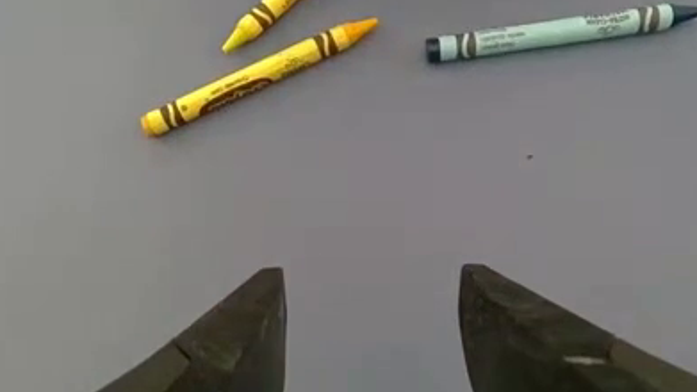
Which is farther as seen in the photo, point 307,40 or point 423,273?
point 307,40

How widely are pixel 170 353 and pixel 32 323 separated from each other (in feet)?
0.494

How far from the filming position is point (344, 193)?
196 millimetres

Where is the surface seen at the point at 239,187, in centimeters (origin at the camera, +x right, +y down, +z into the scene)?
(-3.8, -0.3, 20.0)

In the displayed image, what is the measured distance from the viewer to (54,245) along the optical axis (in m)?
0.199

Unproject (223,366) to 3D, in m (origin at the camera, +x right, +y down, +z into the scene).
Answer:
(-0.015, 0.020, 0.067)

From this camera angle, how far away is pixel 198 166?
0.203 m

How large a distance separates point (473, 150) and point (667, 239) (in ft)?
0.212

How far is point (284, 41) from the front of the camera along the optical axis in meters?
0.214

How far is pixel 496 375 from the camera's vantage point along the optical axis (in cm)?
9.0

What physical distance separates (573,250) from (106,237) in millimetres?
155

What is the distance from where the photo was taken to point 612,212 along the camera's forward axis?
0.614 feet

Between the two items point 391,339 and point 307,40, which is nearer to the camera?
point 391,339

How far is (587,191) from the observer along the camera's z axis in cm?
19.0

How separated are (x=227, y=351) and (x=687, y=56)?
193 mm

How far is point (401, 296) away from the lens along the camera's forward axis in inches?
7.29

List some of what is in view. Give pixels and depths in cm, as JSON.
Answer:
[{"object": "teal crayon", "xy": [564, 31], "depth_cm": 20.0}]
